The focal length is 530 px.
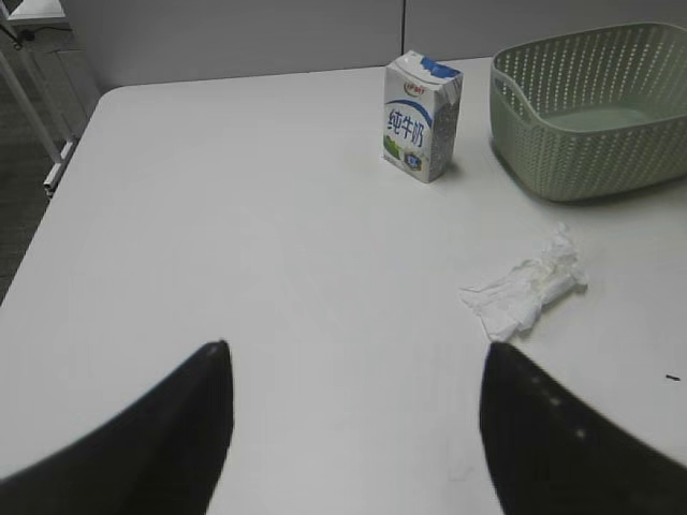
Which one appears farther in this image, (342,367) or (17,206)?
(17,206)

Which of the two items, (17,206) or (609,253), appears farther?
(17,206)

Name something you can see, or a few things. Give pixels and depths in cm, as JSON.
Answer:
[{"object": "grey-and-blue carton", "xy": [423, 119], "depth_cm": 46.6}]

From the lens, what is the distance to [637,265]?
1.393 ft

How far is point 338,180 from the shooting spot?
51.4 centimetres

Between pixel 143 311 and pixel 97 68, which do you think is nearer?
pixel 143 311

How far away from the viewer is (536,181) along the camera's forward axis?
46.6cm

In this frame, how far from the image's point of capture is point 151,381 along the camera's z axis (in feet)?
1.219

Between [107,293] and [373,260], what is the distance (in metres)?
0.216

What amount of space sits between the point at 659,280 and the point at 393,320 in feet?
0.688

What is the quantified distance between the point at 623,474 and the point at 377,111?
555 millimetres

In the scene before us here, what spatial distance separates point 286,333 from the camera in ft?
1.292

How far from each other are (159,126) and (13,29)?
0.930 meters

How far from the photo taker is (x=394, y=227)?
0.465 metres

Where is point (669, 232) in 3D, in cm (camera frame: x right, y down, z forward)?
(27.4, -0.6, 44.8)

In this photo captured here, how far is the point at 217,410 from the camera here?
4.22 inches

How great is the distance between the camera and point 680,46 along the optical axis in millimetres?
510

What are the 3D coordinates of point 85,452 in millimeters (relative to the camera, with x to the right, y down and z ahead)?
(-37, 30, 76)
